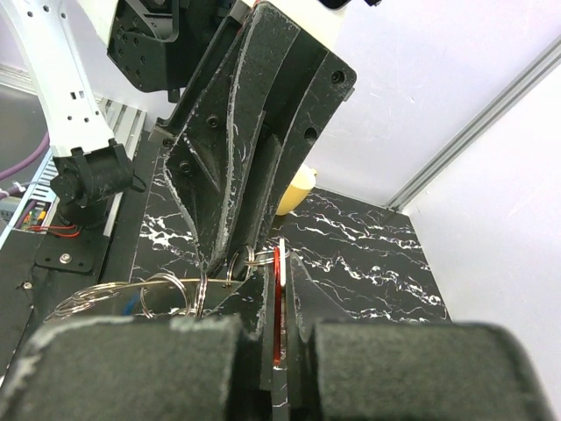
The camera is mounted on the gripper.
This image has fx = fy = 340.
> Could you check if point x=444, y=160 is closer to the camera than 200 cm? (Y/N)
Y.
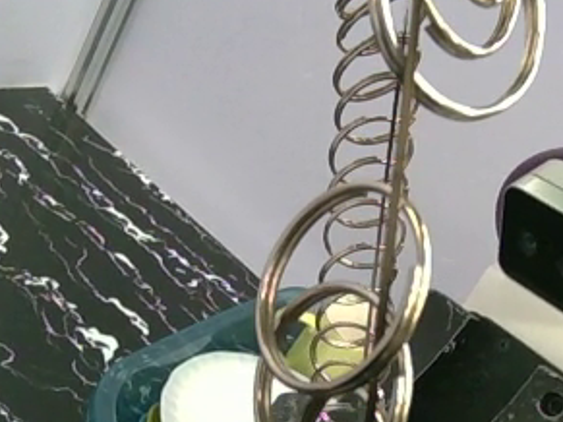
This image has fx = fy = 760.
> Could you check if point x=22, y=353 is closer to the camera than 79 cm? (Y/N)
Y.
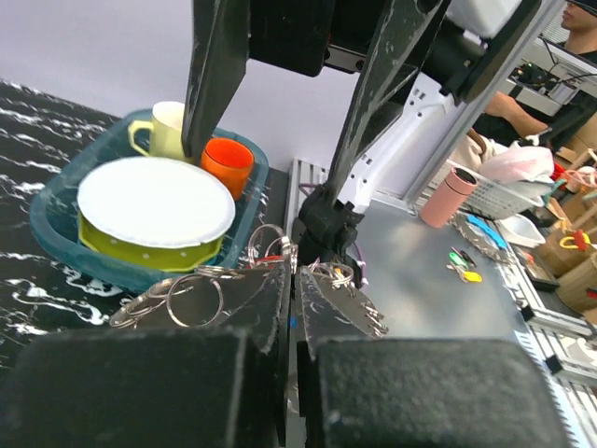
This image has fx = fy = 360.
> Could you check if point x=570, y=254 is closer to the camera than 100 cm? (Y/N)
N.
